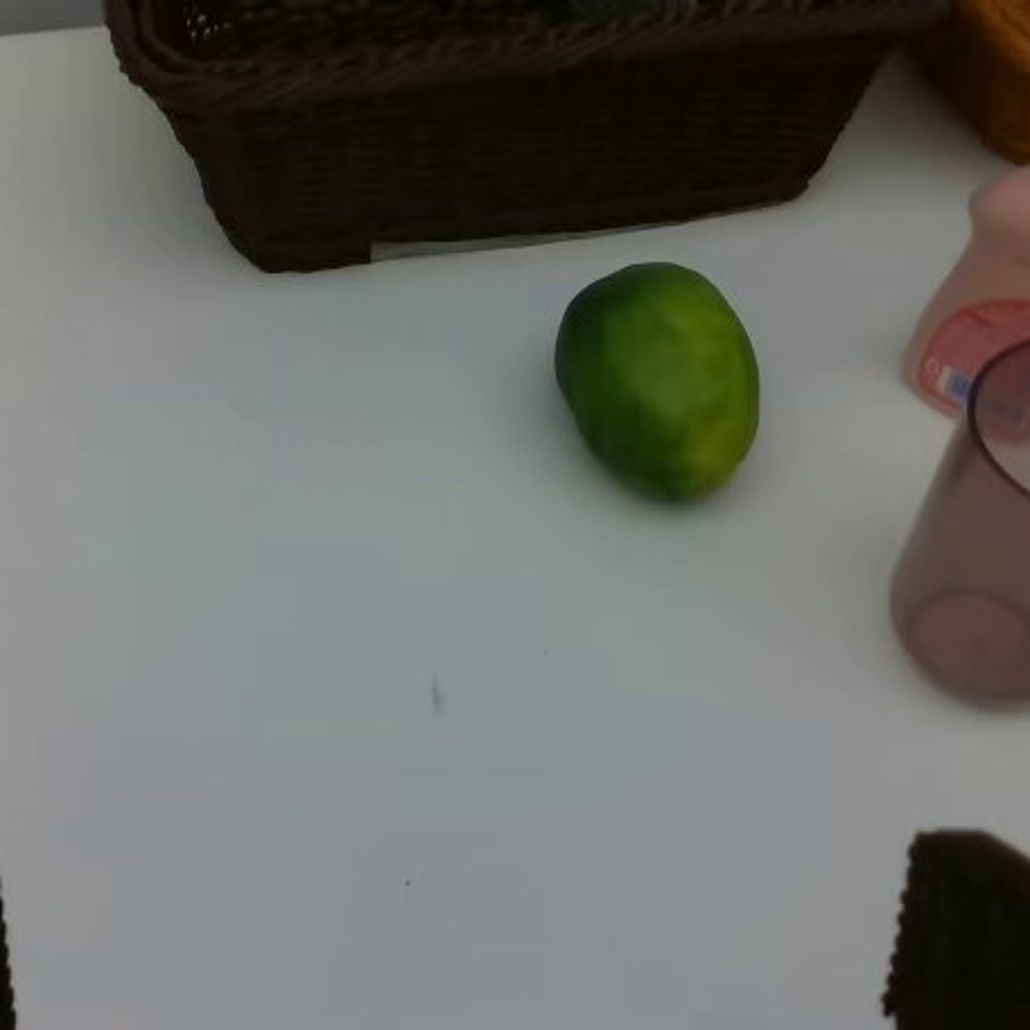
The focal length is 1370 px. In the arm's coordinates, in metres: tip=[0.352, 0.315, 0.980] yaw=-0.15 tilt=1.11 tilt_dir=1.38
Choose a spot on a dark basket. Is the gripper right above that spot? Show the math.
Dark basket: at (513, 114)
Going straight down, the gripper lands: below the picture
Gap right in the picture ~ 0.048 m
Gap up in the picture ~ 0.370 m
Picture right, in the arm's axes = (cos(yaw), sin(yaw)) = (cos(-0.15), sin(-0.15)) = (0.989, -0.149)
Picture up, in the arm's axes = (-sin(yaw), cos(yaw)) = (0.149, 0.989)
Move = gap right * picture right + gap up * picture up = 0.048 * (0.989, -0.149) + 0.370 * (0.149, 0.989) = (0.103, 0.359) m
Target = tip + move = (0.352, 0.315) + (0.103, 0.359) = (0.455, 0.674) m
Distance to move = sqrt(0.103**2 + 0.359**2) = 0.373 m
Lined up (within 0.02 m)? 0.373 >= 0.02, so no
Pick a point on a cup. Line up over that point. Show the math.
Cup: at (1013, 531)
Going straight down, the gripper lands: below the picture
Gap right in the picture ~ 0.169 m
Gap up in the picture ~ 0.180 m
Picture right, in the arm's axes = (cos(yaw), sin(yaw)) = (cos(-0.15), sin(-0.15)) = (0.989, -0.149)
Picture up, in the arm's axes = (-sin(yaw), cos(yaw)) = (0.149, 0.989)
Move = gap right * picture right + gap up * picture up = 0.169 * (0.989, -0.149) + 0.180 * (0.149, 0.989) = (0.194, 0.153) m
Target = tip + move = (0.352, 0.315) + (0.194, 0.153) = (0.546, 0.468) m
Distance to move = sqrt(0.194**2 + 0.153**2) = 0.247 m
Already lined up (within 0.02 m)? 0.247 >= 0.02, so no
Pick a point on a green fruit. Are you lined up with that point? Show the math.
Green fruit: at (660, 378)
Going straight down, the gripper lands: below the picture
Gap right in the picture ~ 0.093 m
Gap up in the picture ~ 0.268 m
Picture right, in the arm's axes = (cos(yaw), sin(yaw)) = (cos(-0.15), sin(-0.15)) = (0.989, -0.149)
Picture up, in the arm's axes = (-sin(yaw), cos(yaw)) = (0.149, 0.989)
Move = gap right * picture right + gap up * picture up = 0.093 * (0.989, -0.149) + 0.268 * (0.149, 0.989) = (0.132, 0.251) m
Target = tip + move = (0.352, 0.315) + (0.132, 0.251) = (0.484, 0.566) m
Distance to move = sqrt(0.132**2 + 0.251**2) = 0.284 m
Lined up (within 0.02 m)? 0.284 >= 0.02, so no
